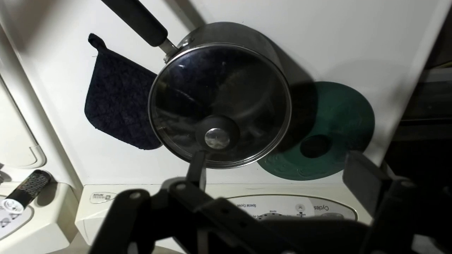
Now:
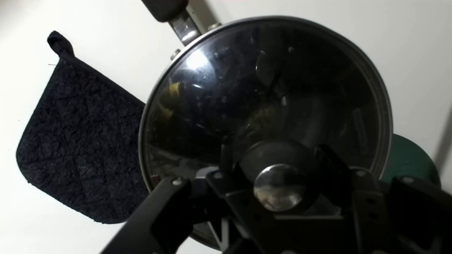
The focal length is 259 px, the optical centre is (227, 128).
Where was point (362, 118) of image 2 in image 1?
[276, 93]
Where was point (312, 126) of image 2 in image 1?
[249, 99]
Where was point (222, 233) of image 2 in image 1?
on the gripper
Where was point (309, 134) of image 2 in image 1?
[247, 103]
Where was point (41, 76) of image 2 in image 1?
[89, 63]
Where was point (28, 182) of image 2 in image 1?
[95, 128]
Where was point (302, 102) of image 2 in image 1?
[241, 87]
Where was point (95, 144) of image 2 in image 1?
[130, 103]
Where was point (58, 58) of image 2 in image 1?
[97, 51]
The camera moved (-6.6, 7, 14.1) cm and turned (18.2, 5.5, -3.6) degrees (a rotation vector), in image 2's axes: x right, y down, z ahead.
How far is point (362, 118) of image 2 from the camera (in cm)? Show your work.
In image 1: (276, 93)
Lens distortion: small
With the camera's turn undone = (276, 93) rotated by (-18.2, -5.5, 3.6) degrees = (250, 178)
Shift in x = 250 − 362 = -112 px
Pixels from centre = 250 − 227 = 23 px
Depth = (focal length × move right − pixels from centre × move ahead) ÷ shift = (259 × (-6.6) − 23 × 14.1) ÷ (-112) = (-1709.4 − 324.3) ÷ (-112) = -2033.7 ÷ (-112) = 18.2 cm
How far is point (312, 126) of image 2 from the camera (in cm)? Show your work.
In image 1: (249, 99)
Lens distortion: small
With the camera's turn undone = (249, 99) rotated by (-18.2, -5.5, 3.6) degrees = (223, 183)
Shift in x = 223 − 312 = -89 px
Pixels from centre = 223 − 227 = -4 px
Depth = (focal length × move right − pixels from centre × move ahead) ÷ shift = (259 × (-6.6) − (-4) × 14.1) ÷ (-89) = (-1709.4 − (-56.4)) ÷ (-89) = -1653 ÷ (-89) = 18.6 cm
